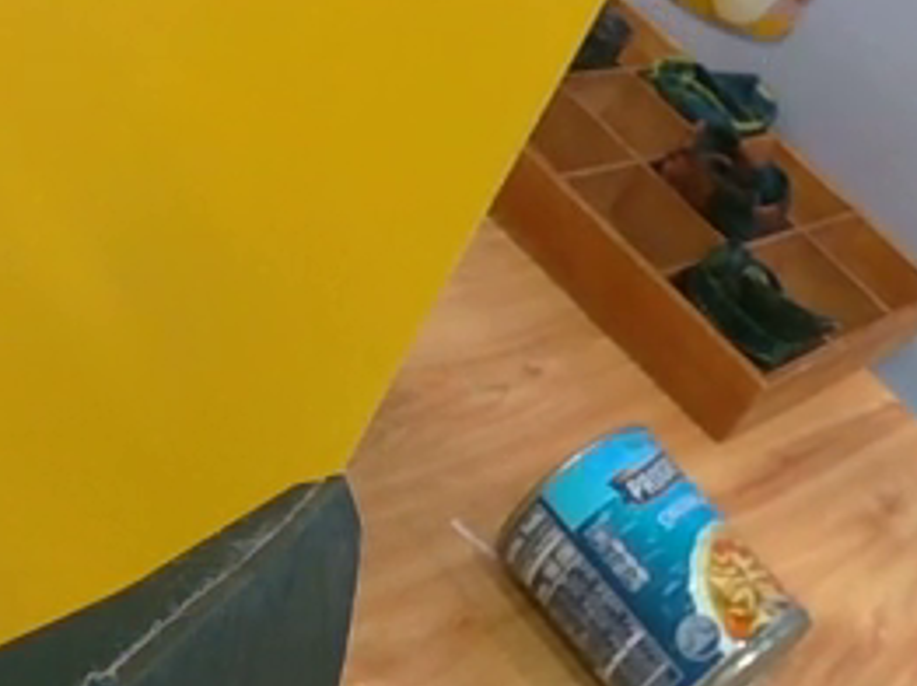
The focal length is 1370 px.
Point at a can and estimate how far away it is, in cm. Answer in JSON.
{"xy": [621, 551], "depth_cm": 55.3}
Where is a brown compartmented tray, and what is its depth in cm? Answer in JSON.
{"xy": [589, 211], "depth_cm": 78.0}
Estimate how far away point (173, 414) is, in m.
0.338
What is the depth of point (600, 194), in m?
0.828
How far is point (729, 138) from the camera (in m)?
0.898
